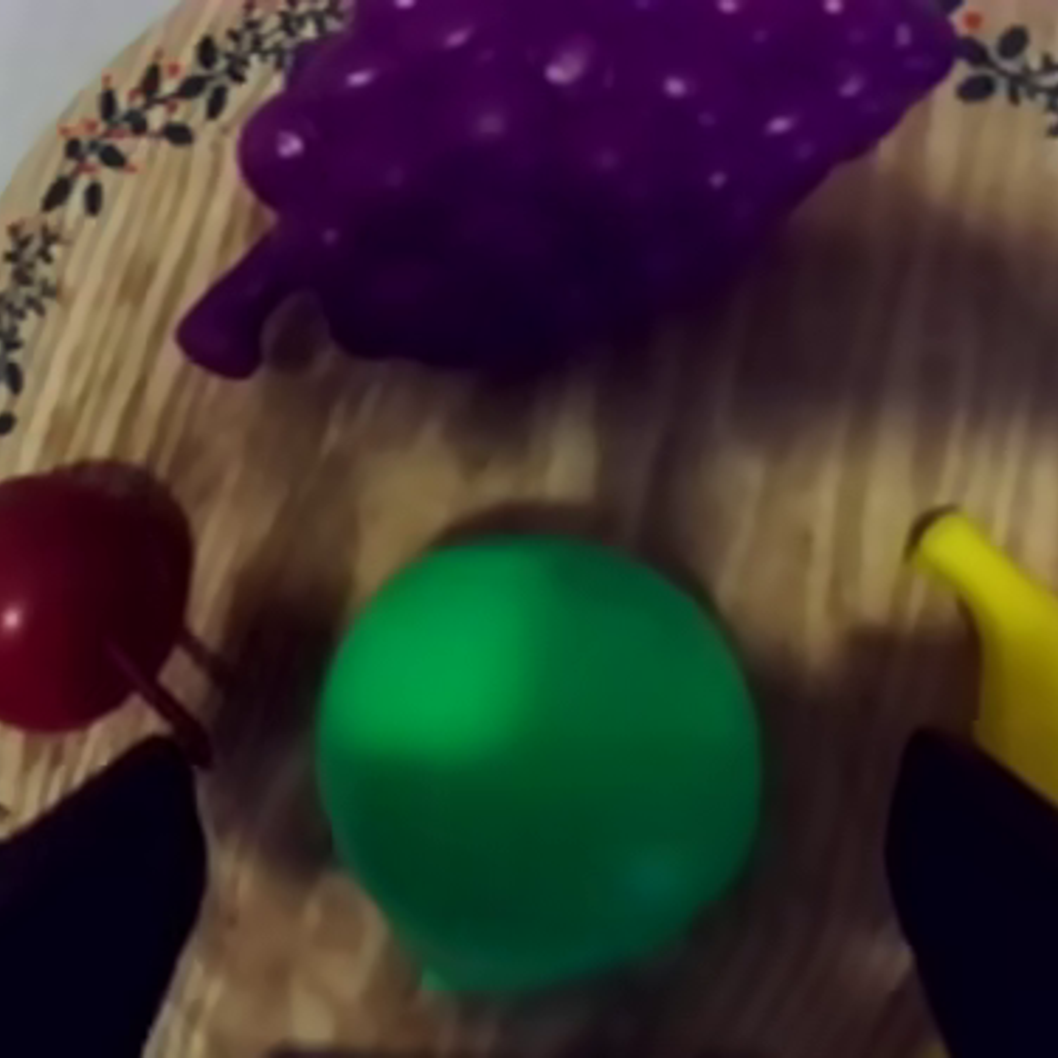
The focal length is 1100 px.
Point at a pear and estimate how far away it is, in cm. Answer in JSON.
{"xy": [538, 738], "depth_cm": 13.4}
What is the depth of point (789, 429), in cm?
18.1
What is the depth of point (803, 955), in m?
0.18
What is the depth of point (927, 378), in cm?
17.5
